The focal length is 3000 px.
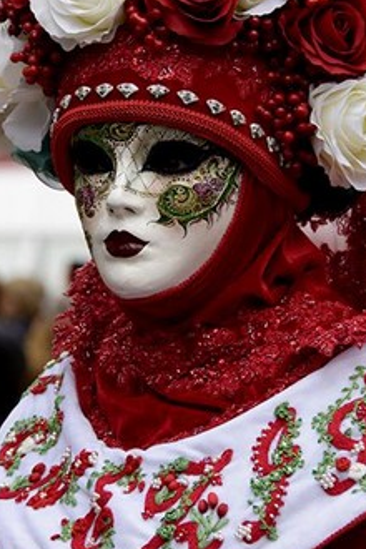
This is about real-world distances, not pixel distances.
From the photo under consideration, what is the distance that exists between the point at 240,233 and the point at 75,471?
1.38 ft

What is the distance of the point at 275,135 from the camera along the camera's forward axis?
4.18 m

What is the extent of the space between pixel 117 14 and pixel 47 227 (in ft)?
63.9

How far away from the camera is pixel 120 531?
4094mm

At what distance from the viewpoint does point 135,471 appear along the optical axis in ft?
13.6

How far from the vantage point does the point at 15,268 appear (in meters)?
23.9

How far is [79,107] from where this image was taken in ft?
14.0

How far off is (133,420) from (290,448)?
0.34 m

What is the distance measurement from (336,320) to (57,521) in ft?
1.62

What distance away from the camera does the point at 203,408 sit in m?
4.18

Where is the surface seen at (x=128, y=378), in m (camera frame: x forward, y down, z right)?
(4.34, 0.15, -0.08)

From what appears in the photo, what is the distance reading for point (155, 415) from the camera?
13.9 ft

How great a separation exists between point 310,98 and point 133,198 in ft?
0.93

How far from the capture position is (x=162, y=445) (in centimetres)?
415

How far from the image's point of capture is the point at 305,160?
4.21 m

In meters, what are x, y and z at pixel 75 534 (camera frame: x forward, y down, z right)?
(4.18, 0.36, -0.15)

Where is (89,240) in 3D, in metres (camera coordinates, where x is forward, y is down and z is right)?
(4.30, -0.05, -0.13)

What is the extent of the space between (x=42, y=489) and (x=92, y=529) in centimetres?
21
